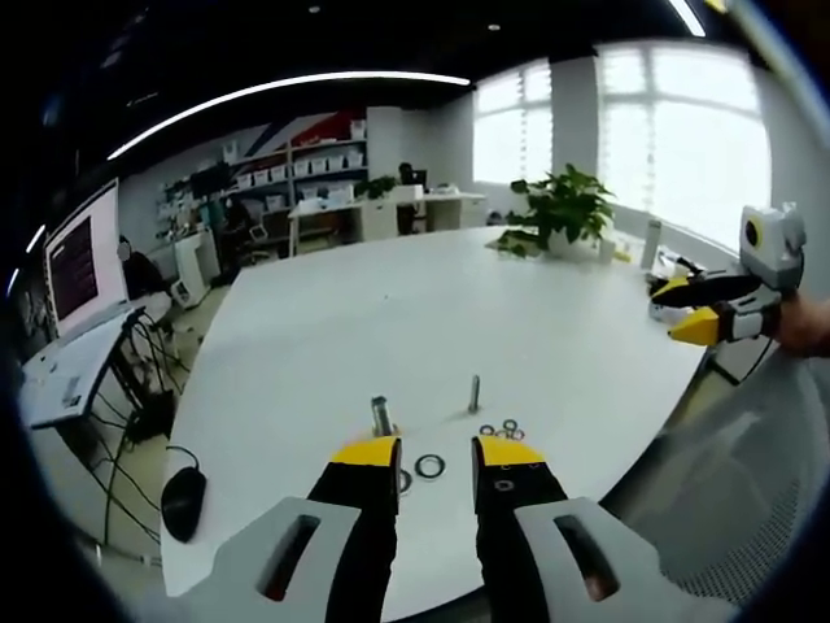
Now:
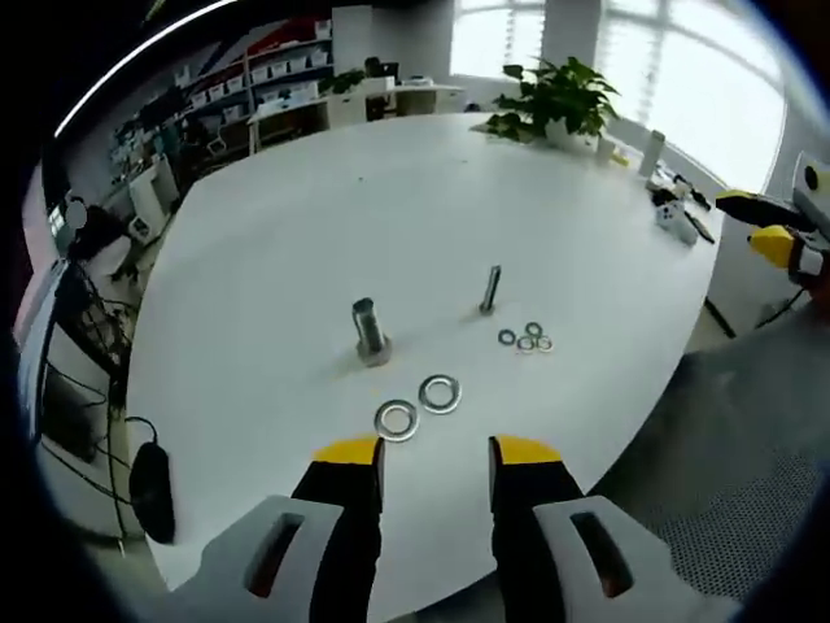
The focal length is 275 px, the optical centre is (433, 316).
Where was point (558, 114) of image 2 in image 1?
[559, 225]
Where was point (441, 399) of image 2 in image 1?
[431, 471]
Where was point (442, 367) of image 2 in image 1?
[434, 450]
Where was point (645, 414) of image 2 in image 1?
[610, 486]
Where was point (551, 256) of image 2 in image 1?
[536, 364]
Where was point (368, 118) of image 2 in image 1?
[399, 227]
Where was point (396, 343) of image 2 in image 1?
[402, 430]
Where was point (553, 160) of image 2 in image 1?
[556, 271]
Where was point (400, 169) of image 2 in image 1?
[419, 290]
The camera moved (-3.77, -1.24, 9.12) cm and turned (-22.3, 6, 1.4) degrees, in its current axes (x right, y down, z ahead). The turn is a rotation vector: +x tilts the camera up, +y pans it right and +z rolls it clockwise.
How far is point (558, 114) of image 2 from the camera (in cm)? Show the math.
Same point in image 1: (559, 225)
Lens distortion: too large to triangulate
Depth ≈ 58.1 cm
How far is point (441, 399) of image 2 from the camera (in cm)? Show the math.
Same point in image 1: (431, 471)
Lens distortion: too large to triangulate
Depth ≈ 22.2 cm
